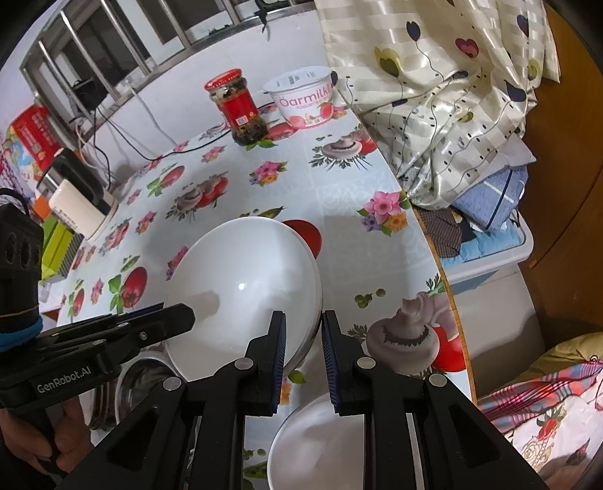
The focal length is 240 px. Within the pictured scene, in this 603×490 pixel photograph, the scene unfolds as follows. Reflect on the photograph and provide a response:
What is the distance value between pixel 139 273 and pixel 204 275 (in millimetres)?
214

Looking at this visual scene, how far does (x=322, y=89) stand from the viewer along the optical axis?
307 millimetres

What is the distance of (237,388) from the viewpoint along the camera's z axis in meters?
0.06

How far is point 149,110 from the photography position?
50.3 centimetres

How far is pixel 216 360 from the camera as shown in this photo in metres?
0.14

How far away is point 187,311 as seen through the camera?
135 millimetres

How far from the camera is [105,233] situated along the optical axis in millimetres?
423

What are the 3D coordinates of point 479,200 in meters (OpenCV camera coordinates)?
(0.405, -0.107, 0.422)

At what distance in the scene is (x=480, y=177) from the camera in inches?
15.33

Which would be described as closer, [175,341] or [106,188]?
[175,341]

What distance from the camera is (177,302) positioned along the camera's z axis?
0.15 meters

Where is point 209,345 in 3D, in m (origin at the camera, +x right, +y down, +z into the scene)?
(-0.065, 0.071, 0.147)

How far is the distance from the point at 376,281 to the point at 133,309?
307mm

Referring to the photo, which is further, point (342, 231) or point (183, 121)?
point (183, 121)

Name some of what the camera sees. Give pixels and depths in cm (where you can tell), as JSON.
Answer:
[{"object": "bowl", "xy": [244, 287], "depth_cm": 16.8}, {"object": "electric kettle", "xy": [77, 199]}]

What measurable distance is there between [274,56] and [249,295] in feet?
1.91

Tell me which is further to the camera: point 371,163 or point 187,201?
point 187,201

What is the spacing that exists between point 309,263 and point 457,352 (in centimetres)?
12.8
